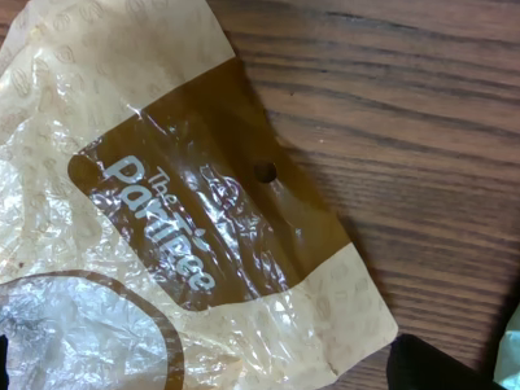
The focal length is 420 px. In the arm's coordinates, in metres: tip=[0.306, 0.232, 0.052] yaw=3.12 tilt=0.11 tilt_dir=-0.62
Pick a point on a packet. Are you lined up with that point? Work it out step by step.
Packet: at (103, 223)
Where the gripper would land: (219, 260)
Error right in the picture ≈ -0.037 m
Error up in the picture ≈ 0.011 m
Picture right, in the arm's axes = (cos(yaw), sin(yaw)) = (cos(3.12), sin(3.12)) = (-1.000, 0.022)
Picture up, in the arm's axes = (-sin(yaw), cos(yaw)) = (-0.022, -1.000)
Move = error right × picture right + error up × picture up = -0.037 × (-1.000, 0.022) + 0.011 × (-0.022, -1.000) = (0.037, -0.012) m
Goal = tip + move = (0.306, 0.232) + (0.037, -0.012) = (0.343, 0.220) m
Length of the move = √(0.037² + (-0.012)²) = 0.039 m
Lined up (within 0.02 m)? 0.039 ≥ 0.02, so no
